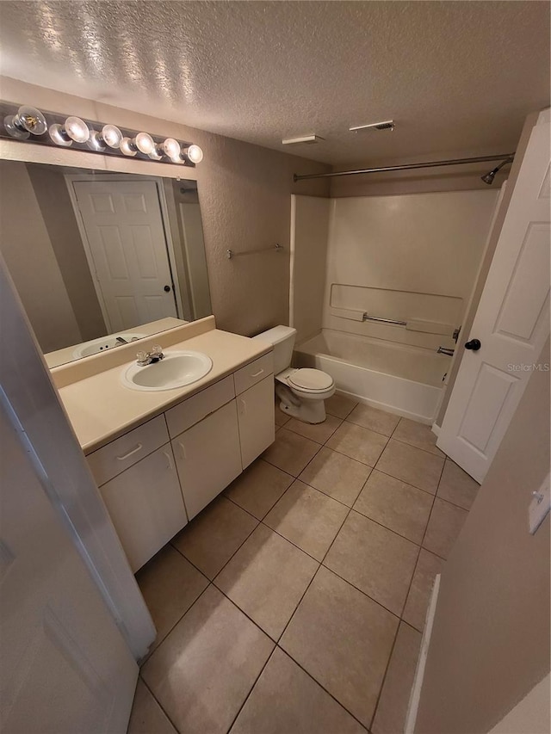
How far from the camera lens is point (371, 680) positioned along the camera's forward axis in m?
1.07

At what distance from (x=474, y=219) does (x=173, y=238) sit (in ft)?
7.43

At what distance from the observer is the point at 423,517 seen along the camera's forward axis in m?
1.65

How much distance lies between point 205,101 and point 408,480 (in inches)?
91.0

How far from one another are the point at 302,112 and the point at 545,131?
1095mm

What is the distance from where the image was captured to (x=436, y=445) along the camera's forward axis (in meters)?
2.15

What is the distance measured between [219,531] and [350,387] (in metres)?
1.67

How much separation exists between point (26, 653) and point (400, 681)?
4.07ft

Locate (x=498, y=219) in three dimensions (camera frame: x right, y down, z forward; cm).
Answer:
(125, -83, 161)

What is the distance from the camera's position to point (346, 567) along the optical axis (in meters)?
1.41

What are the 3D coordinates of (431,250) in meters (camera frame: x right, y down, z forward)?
(1.36, -1.01, 2.49)

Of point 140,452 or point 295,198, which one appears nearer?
point 140,452

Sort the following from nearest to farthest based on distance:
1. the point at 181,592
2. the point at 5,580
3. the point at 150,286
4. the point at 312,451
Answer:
1. the point at 5,580
2. the point at 181,592
3. the point at 150,286
4. the point at 312,451

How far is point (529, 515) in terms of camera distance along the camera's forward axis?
0.59 m

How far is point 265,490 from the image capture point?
5.98ft

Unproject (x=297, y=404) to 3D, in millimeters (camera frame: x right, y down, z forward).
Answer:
(189, 326, 2469)

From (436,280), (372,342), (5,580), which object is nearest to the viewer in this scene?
(5,580)

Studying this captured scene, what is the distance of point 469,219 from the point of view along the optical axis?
7.43ft

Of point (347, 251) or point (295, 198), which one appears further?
point (347, 251)

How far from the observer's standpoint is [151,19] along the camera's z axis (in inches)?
28.4

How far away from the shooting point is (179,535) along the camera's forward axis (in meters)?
1.57

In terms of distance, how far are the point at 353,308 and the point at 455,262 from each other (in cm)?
98

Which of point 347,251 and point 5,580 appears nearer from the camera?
point 5,580
